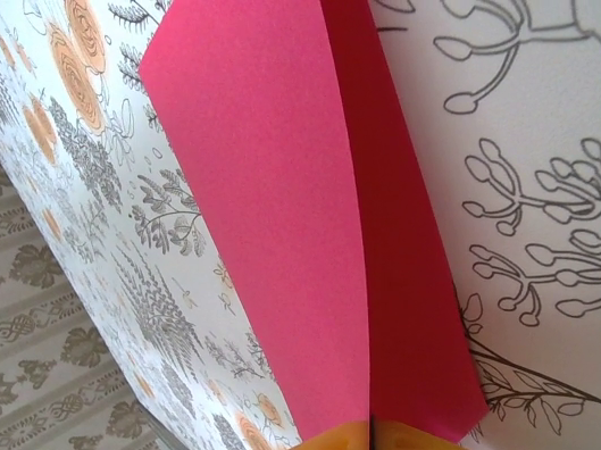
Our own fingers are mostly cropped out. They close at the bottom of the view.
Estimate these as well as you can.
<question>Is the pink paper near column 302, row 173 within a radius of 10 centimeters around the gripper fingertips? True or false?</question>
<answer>true</answer>
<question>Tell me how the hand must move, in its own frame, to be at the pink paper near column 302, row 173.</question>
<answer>left 1.4 centimeters, up 5.1 centimeters, forward 2.3 centimeters</answer>
